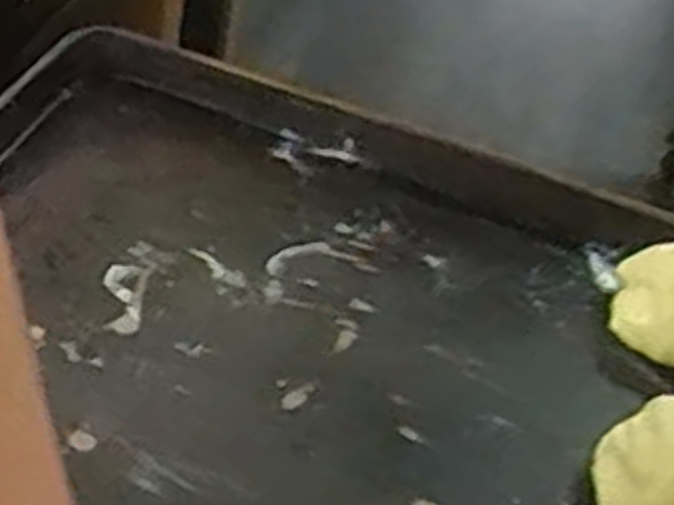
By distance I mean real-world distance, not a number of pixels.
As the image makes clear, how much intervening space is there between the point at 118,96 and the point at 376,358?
0.247 m

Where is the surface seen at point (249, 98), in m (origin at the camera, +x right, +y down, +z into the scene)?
(-0.052, -0.091, 0.719)

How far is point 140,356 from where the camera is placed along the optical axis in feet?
1.818

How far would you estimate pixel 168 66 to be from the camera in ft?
2.395

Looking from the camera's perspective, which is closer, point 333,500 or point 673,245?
point 333,500

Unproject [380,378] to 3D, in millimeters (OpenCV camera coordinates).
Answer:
(20, 60, 585)

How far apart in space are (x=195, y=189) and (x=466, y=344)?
0.167 m

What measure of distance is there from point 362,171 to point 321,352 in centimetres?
14.9

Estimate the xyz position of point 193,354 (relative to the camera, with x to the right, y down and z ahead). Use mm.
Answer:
(-67, 48, 570)

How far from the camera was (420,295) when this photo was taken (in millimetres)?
633

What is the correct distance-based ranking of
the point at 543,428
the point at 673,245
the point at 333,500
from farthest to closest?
the point at 673,245 → the point at 543,428 → the point at 333,500

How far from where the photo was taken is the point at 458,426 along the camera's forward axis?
22.56 inches

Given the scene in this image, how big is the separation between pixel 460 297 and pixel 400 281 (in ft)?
0.102

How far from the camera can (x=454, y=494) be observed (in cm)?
54.1

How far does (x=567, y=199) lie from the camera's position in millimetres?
686

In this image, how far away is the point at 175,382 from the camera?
0.552 metres

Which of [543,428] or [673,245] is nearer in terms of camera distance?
[543,428]

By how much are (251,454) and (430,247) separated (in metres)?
0.181

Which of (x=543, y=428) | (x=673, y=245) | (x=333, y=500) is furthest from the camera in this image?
(x=673, y=245)

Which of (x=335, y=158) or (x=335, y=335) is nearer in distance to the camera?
(x=335, y=335)

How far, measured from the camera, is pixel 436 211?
27.08 inches

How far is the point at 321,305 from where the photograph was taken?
617 millimetres

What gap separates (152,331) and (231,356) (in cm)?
4.0
